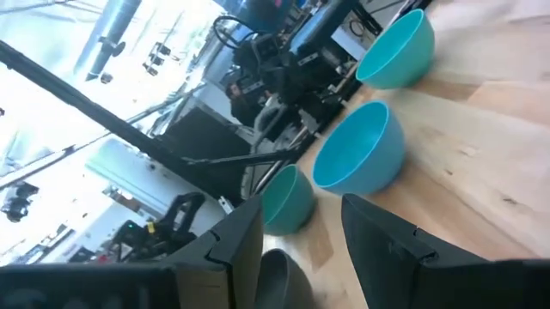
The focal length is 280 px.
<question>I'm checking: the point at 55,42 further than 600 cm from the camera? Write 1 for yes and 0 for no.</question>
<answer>0</answer>
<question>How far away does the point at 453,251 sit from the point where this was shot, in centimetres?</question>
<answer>6.3 cm</answer>
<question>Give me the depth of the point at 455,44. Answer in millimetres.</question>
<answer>459 mm</answer>
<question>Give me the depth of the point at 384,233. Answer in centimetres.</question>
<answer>7.6 cm</answer>
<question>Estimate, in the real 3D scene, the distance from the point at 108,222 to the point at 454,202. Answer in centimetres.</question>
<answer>451.9 cm</answer>
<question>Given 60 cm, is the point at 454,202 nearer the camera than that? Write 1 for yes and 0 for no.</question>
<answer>1</answer>
